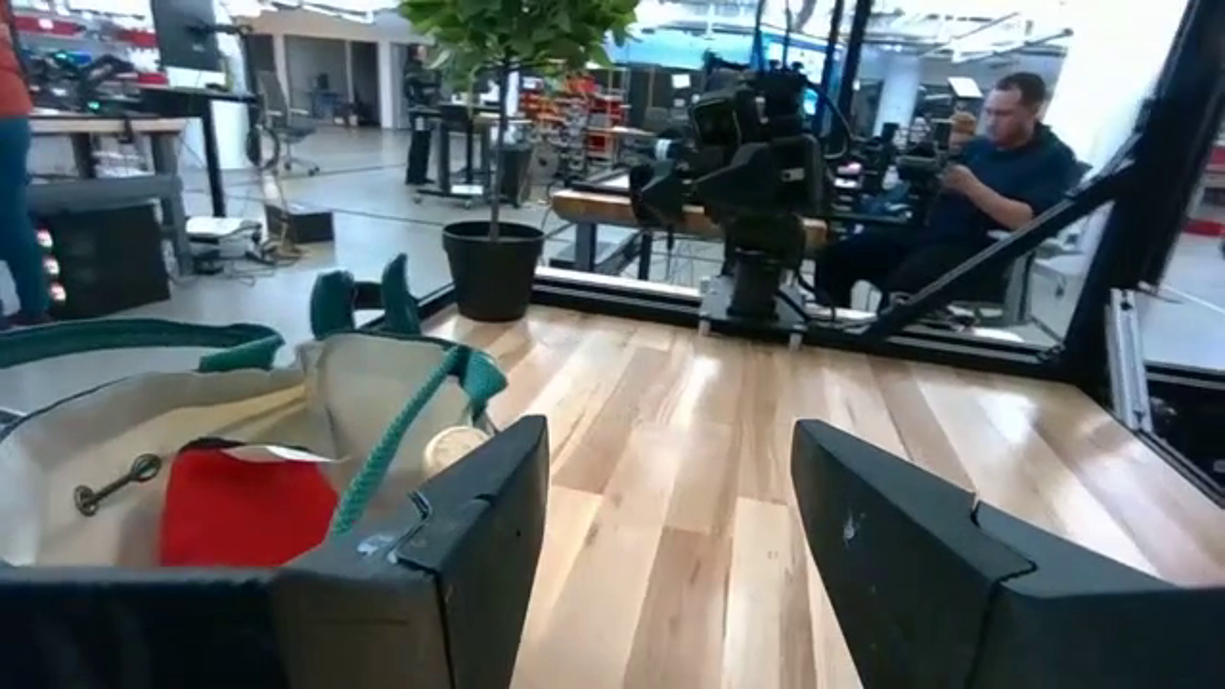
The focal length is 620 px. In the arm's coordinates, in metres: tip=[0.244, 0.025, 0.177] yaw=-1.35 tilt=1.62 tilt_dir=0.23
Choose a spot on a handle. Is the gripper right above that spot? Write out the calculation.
Handle: at (41, 343)
Spot straight below the gripper: below the picture
Offset right in the picture ~ -0.202 m
Offset up in the picture ~ 0.097 m
Picture right, in the arm's axes = (cos(yaw), sin(yaw)) = (cos(-1.35), sin(-1.35)) = (0.219, -0.976)
Picture up, in the arm's axes = (-sin(yaw), cos(yaw)) = (0.976, 0.219)
Move = offset right * picture right + offset up * picture up = -0.202 * (0.219, -0.976) + 0.097 * (0.976, 0.219) = (0.050, 0.218) m
Goal = tip + move = (0.244, 0.025) + (0.050, 0.218) = (0.294, 0.243) m
Length of the move = sqrt(0.050**2 + 0.218**2) = 0.224 m
Lined up (within 0.02 m)? 0.224 >= 0.02, so no
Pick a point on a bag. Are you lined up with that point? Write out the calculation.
Bag: at (379, 385)
Spot straight below the gripper: below the picture
Offset right in the picture ~ -0.110 m
Offset up in the picture ~ 0.154 m
Picture right, in the arm's axes = (cos(yaw), sin(yaw)) = (cos(-1.35), sin(-1.35)) = (0.219, -0.976)
Picture up, in the arm's axes = (-sin(yaw), cos(yaw)) = (0.976, 0.219)
Move = offset right * picture right + offset up * picture up = -0.110 * (0.219, -0.976) + 0.154 * (0.976, 0.219) = (0.126, 0.141) m
Goal = tip + move = (0.244, 0.025) + (0.126, 0.141) = (0.370, 0.166) m
Length of the move = sqrt(0.126**2 + 0.141**2) = 0.189 m
Lined up (within 0.02 m)? 0.189 >= 0.02, so no
